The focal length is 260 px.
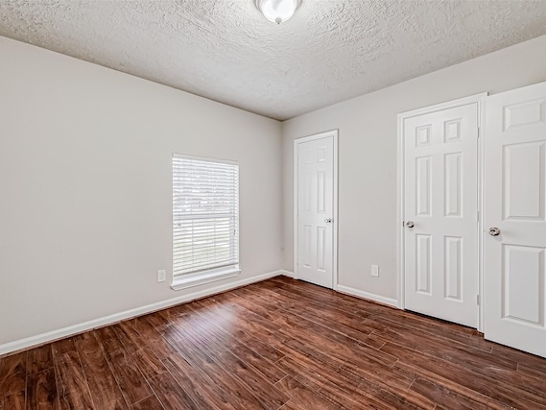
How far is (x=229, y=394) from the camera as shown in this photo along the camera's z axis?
5.44 feet

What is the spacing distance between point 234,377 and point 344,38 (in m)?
2.74

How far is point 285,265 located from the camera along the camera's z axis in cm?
432

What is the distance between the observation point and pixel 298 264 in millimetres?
4092

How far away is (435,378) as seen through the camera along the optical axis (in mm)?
1776

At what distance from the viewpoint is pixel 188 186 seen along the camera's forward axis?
325 centimetres

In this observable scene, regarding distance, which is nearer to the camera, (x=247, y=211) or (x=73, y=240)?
(x=73, y=240)

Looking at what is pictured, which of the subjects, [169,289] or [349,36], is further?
[169,289]

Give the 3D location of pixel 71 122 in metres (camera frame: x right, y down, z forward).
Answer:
(-1.88, -0.77, 2.42)

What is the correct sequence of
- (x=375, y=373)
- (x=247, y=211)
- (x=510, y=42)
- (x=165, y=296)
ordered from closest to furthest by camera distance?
(x=375, y=373), (x=510, y=42), (x=165, y=296), (x=247, y=211)

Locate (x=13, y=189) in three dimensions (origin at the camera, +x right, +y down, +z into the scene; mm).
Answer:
(-2151, -127, 2161)

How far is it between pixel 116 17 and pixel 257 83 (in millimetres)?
1421

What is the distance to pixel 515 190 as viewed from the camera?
2127 mm

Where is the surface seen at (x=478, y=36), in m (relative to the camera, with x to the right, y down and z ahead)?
(1.68, -1.38, 2.11)

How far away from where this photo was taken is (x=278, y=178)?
14.1ft

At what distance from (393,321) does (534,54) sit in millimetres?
2674

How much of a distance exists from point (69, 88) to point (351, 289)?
12.4 ft

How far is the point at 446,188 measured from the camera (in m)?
2.62

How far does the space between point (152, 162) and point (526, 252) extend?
360 cm

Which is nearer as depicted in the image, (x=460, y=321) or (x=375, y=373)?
(x=375, y=373)

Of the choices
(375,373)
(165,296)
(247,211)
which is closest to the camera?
(375,373)

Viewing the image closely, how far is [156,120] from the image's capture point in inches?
116

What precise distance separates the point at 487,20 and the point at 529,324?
7.78ft
